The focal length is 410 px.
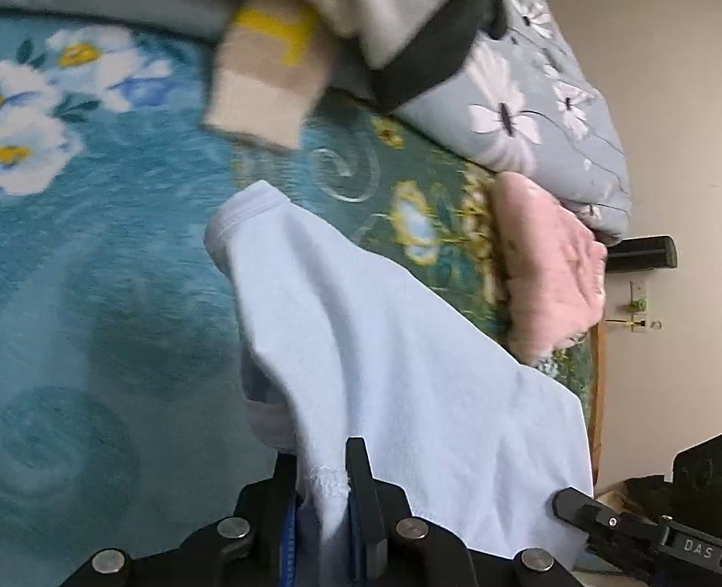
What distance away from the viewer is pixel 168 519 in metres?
0.212

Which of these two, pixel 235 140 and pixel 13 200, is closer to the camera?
pixel 13 200

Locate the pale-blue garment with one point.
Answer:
[376,339]

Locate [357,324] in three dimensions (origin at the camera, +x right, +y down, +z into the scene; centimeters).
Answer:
(-0.1, 1.0, 14.0)

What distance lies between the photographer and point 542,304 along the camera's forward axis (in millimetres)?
483

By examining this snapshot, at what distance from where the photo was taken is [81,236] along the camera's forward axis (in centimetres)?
20.0

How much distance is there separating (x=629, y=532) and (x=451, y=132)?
1.433ft

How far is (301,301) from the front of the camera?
133mm

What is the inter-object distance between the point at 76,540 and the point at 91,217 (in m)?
0.199

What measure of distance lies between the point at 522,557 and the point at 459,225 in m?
0.443

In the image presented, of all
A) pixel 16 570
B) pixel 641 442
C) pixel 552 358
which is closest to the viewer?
pixel 16 570

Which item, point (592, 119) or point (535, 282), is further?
point (592, 119)

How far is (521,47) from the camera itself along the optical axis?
62.8 cm

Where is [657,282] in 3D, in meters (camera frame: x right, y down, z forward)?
(1.319, -0.081, 1.469)

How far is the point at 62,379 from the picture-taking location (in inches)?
7.17

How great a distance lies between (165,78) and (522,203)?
428 millimetres

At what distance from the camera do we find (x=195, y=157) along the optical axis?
0.847ft

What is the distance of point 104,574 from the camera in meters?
0.051
